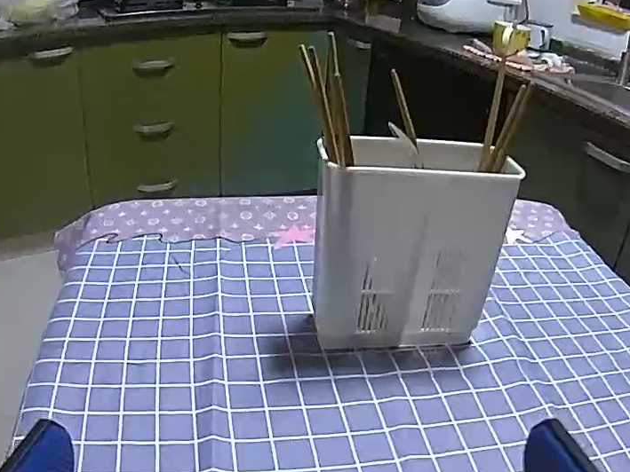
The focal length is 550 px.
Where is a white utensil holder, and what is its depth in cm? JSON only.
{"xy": [409, 243], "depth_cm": 38.3}
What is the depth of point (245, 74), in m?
1.79
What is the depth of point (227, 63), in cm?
174.5
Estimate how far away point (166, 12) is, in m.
1.63
